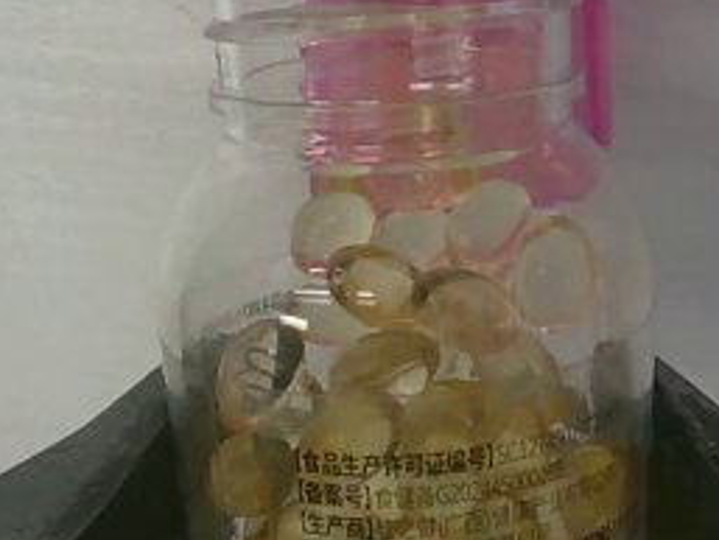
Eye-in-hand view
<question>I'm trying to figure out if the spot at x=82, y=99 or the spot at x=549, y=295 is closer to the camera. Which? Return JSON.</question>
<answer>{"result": "spot at x=549, y=295"}</answer>
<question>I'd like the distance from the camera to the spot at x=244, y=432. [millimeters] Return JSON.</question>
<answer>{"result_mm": 106}</answer>
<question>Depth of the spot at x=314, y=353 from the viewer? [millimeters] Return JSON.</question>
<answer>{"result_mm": 103}</answer>
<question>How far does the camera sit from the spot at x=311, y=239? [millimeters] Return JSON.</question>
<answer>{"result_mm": 104}</answer>
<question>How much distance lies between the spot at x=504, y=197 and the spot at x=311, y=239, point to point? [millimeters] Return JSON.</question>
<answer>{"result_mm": 19}</answer>
